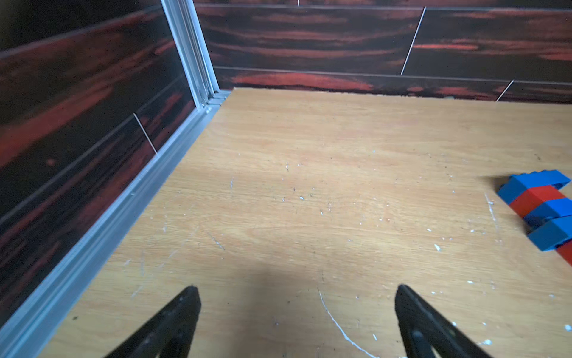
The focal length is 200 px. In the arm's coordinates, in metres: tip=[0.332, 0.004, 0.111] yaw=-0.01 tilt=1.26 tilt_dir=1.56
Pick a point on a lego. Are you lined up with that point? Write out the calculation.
Lego: pixel (523, 182)
Spot straight below the gripper: (293, 338)
Offset right in the picture ≈ 0.283 m
Offset up in the picture ≈ 0.139 m
Picture right, in the arm's axes = (cos(yaw), sin(yaw)) = (cos(-0.01), sin(-0.01)) = (1.000, -0.010)
Picture up, in the arm's axes = (-sin(yaw), cos(yaw)) = (0.010, 1.000)
Move = offset right * picture right + offset up * picture up = 0.283 * (1.000, -0.010) + 0.139 * (0.010, 1.000) = (0.284, 0.136) m
Goal = tip + move = (0.332, 0.004) + (0.284, 0.136) = (0.616, 0.140) m
Length of the move = sqrt(0.284^2 + 0.136^2) = 0.315 m
Lined up (within 0.02 m)? 0.315 >= 0.02, so no
